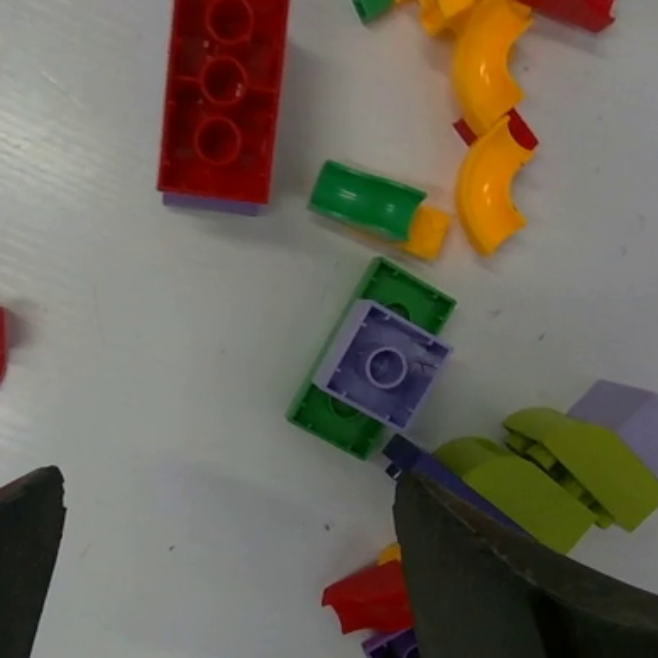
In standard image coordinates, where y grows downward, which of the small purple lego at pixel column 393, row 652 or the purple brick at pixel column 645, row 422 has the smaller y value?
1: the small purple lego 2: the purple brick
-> 2: the purple brick
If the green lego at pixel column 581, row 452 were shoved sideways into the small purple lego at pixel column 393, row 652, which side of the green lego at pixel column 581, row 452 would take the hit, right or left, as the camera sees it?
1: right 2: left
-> 2: left
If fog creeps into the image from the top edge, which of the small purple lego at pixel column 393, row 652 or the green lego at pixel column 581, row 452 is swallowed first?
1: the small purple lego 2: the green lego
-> 2: the green lego
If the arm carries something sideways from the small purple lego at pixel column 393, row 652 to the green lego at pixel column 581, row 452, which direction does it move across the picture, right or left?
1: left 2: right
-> 2: right
